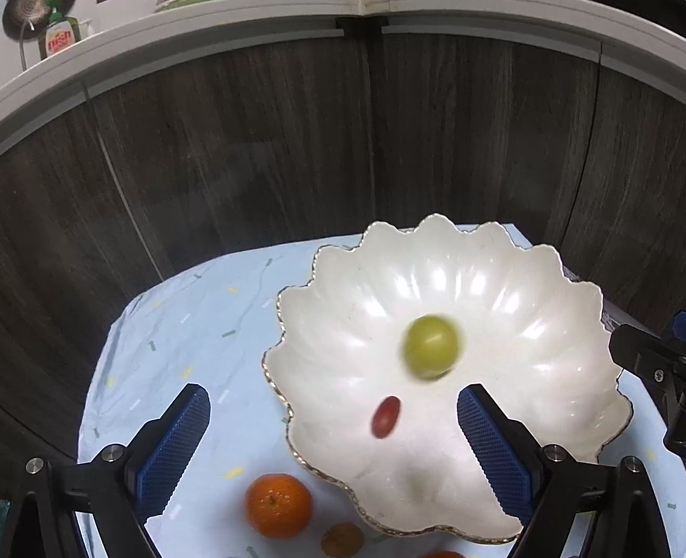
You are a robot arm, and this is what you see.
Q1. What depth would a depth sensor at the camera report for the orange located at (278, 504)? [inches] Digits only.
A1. 6.1

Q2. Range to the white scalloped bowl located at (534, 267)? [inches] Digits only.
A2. 10.6

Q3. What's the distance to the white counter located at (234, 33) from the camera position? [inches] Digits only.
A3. 12.3

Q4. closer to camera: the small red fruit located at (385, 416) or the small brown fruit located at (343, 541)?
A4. small brown fruit

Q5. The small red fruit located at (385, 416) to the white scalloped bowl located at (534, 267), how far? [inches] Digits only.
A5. 7.9

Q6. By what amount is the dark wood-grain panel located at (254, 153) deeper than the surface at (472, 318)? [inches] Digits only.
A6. 5.7

